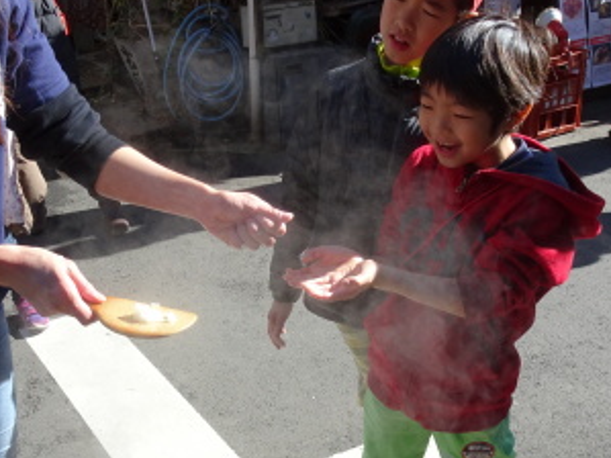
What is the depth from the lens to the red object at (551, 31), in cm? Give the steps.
Opposite edges: (543, 9), (566, 51)
Physical span parallel to the image plane ≈ 33.5 cm
Span in the image = √((566 − 543)² + (51 − 9)²) = 48 px
Focal length ≈ 870 px
Distance = focal length × physical span ÷ span in the image = 870 × 33.5 ÷ 48 = 607.2 cm
